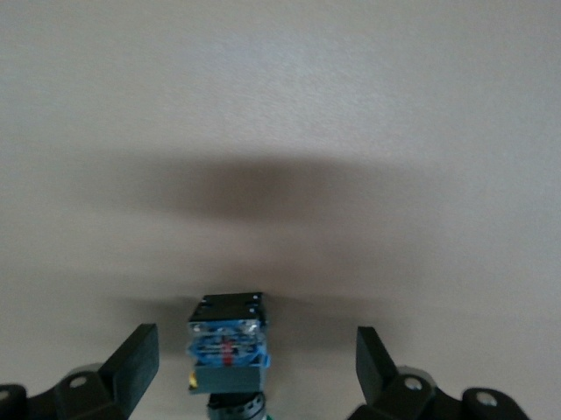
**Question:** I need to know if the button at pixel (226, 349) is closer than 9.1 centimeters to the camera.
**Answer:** nope

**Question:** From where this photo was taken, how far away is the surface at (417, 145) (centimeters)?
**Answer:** about 16.5 centimeters

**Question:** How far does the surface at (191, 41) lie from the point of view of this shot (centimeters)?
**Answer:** about 15.6 centimeters

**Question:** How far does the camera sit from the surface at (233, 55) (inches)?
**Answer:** about 6.2 inches

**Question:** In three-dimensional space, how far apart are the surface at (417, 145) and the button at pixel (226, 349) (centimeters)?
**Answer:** about 13.4 centimeters

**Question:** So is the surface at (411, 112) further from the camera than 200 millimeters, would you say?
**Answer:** nope

